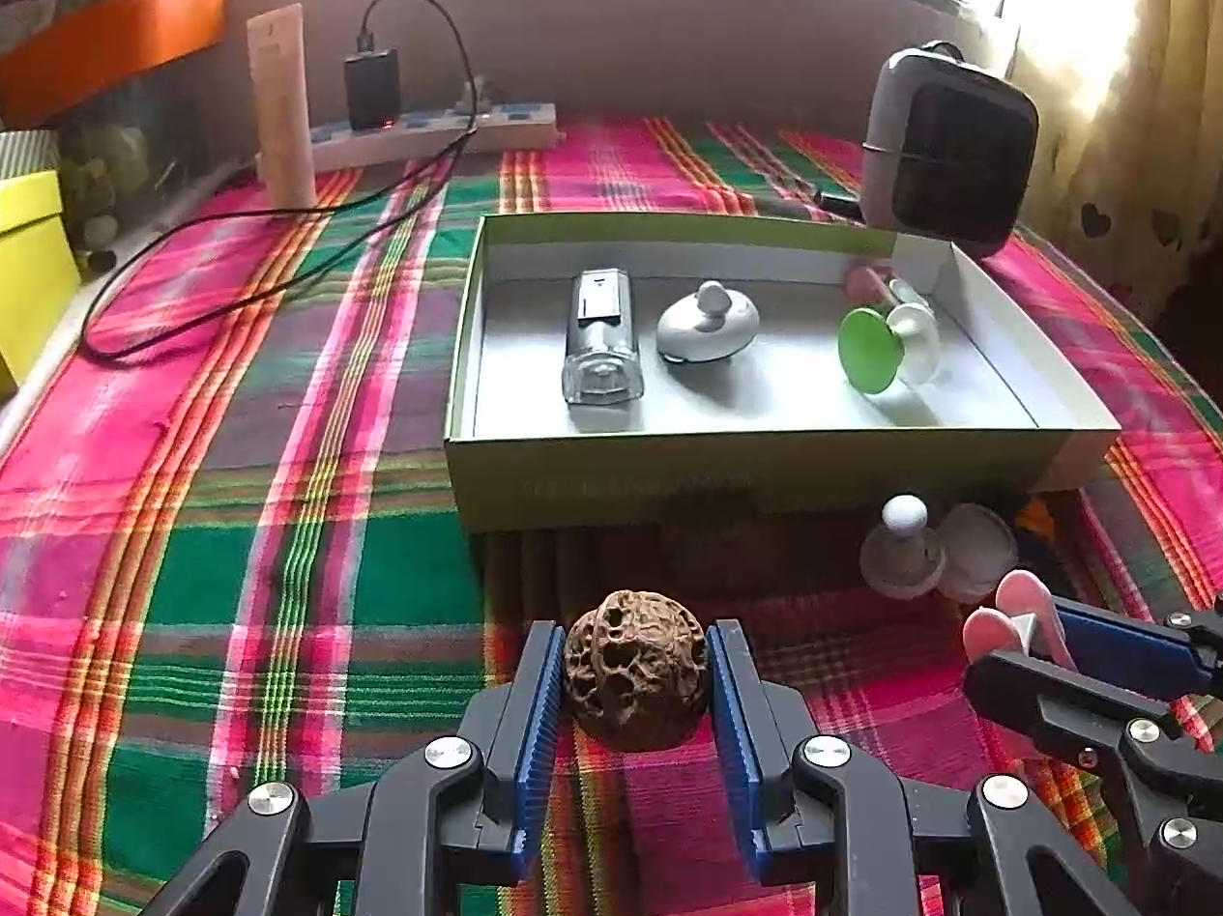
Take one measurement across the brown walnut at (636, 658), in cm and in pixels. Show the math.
Actual span ~ 3.1 cm
Opposite edges: (636, 590), (636, 752)
Span in the image = 752 - 590 = 162 px
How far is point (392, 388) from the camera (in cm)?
20.6
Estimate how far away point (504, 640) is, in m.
0.146
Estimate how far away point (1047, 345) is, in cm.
20.9
